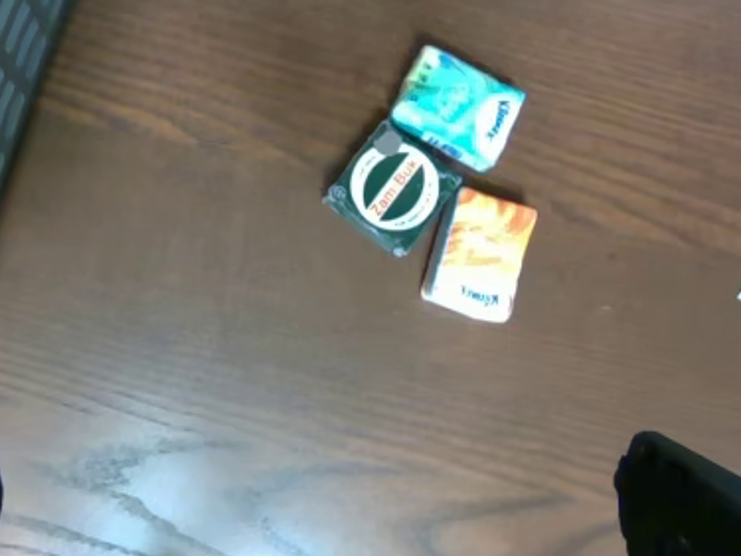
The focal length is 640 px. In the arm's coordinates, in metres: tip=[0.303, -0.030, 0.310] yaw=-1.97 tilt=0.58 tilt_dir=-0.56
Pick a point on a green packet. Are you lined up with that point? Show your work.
Green packet: pixel (392, 190)
Where the gripper would land: (249, 352)
Offset right in the image ~ 0.086 m
Offset up in the image ~ 0.100 m
Image right, in the arm's axes = (cos(yaw), sin(yaw)) = (cos(-1.97), sin(-1.97)) = (-0.389, -0.921)
Image up, in the arm's axes = (-sin(yaw), cos(yaw)) = (0.921, -0.389)
Move = offset right * image right + offset up * image up = 0.086 * (-0.389, -0.921) + 0.100 * (0.921, -0.389) = (0.059, -0.118) m
Goal = tip + move = (0.303, -0.030) + (0.059, -0.118) = (0.362, -0.148) m
Distance to move = sqrt(0.059**2 + (-0.118)**2) = 0.132 m
Lined up (within 0.02 m)? 0.132 >= 0.02, so no
